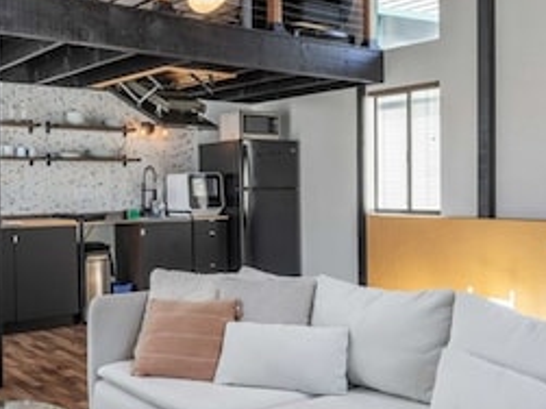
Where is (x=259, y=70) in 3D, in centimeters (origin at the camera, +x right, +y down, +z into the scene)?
(-11, -117, 590)

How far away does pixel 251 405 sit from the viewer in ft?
8.84

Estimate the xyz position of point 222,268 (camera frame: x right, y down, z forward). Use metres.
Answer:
(-0.56, 0.72, 7.65)

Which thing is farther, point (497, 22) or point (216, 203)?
point (216, 203)

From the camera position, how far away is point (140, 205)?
765 centimetres

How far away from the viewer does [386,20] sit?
690 cm

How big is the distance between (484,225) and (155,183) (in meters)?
3.77

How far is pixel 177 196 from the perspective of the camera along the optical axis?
24.8ft

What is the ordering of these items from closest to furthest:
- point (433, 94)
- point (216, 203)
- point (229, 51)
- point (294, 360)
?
1. point (294, 360)
2. point (229, 51)
3. point (433, 94)
4. point (216, 203)

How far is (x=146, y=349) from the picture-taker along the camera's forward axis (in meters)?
3.15

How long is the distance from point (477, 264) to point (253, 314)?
3170 mm

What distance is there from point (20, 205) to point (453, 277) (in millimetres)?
4276

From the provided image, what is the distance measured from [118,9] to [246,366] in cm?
291

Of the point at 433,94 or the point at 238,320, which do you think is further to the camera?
the point at 433,94

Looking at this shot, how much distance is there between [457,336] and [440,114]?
13.2ft

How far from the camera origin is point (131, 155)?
7.64 meters

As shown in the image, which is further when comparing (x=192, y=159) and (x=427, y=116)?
(x=192, y=159)

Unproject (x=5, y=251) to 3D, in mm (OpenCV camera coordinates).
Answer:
(-2333, 406, 5928)

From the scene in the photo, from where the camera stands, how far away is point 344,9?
6419 millimetres

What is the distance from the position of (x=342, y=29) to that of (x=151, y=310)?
3976mm

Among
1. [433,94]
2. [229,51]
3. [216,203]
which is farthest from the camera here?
[216,203]

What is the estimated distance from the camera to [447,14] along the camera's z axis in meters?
6.12

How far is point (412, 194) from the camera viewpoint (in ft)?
21.6
